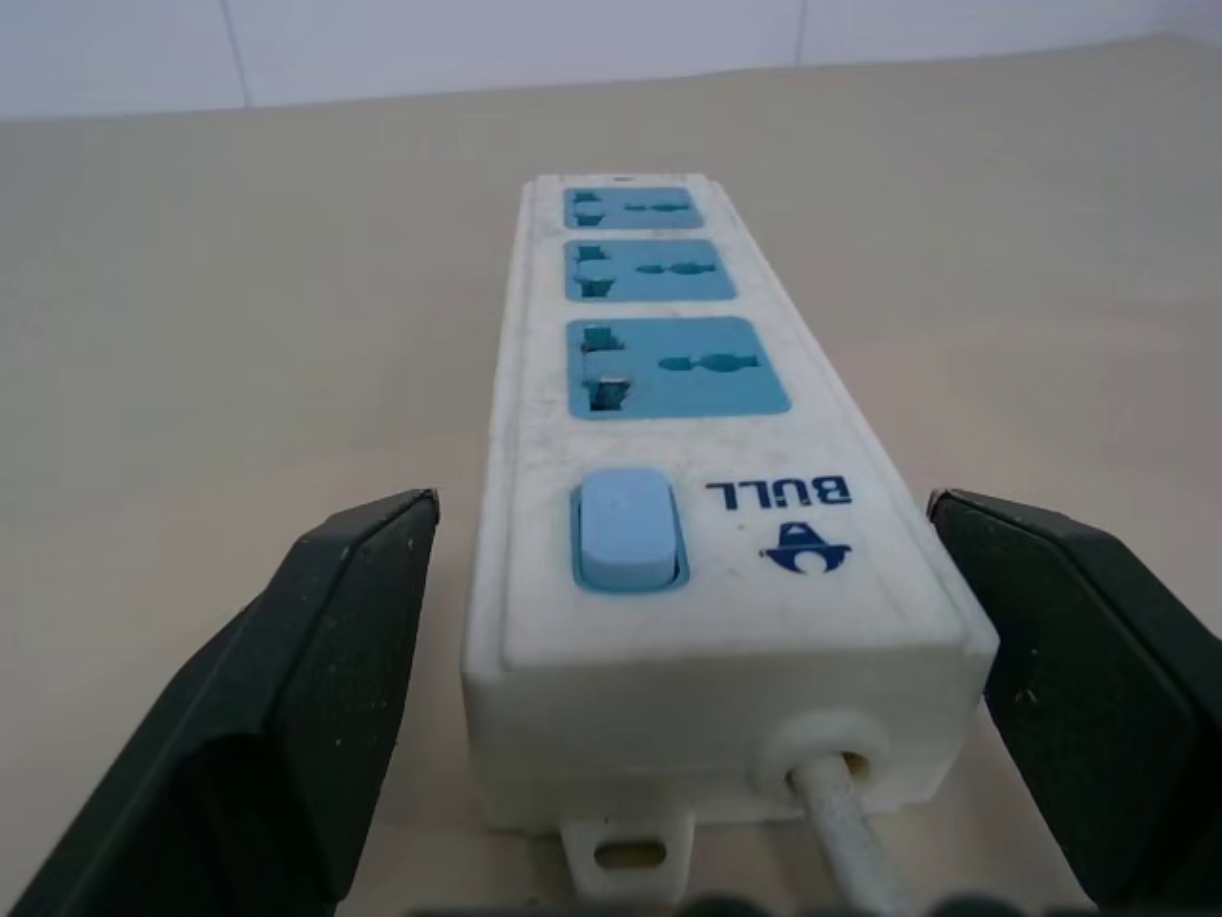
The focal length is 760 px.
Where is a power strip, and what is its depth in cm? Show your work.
Pixel: (716, 574)
Edge pixels: (479, 532), (946, 550)
Apparent span = sqrt((946 - 479)^2 + (550 - 532)^2) = 467 px
Actual span: about 5.3 cm
Depth = focal length * actual span / apparent span = 760 * 5.3 / 467 = 8.6 cm
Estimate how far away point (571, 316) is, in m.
0.13
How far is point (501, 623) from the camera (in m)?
0.08
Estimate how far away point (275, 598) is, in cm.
6.8
